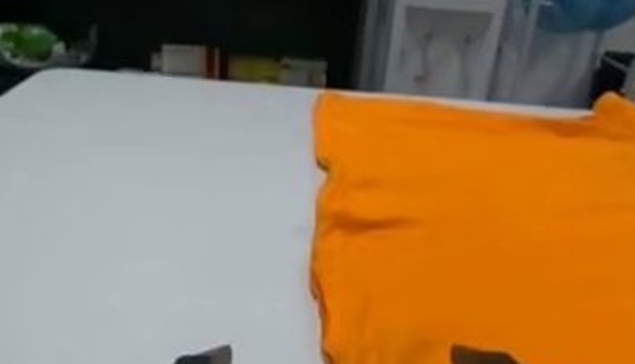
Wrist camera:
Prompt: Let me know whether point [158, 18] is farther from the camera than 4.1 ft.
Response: yes

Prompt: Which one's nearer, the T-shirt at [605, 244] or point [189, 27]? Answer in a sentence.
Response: Between the T-shirt at [605, 244] and point [189, 27], the lens is nearest to the T-shirt at [605, 244].

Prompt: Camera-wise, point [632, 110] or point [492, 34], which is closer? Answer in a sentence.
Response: In the depth comparison of point [632, 110] and point [492, 34], the closer one is point [632, 110].

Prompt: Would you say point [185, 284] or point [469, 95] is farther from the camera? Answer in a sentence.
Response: In terms of distance to the camera, between point [185, 284] and point [469, 95] the larger belongs to point [469, 95].

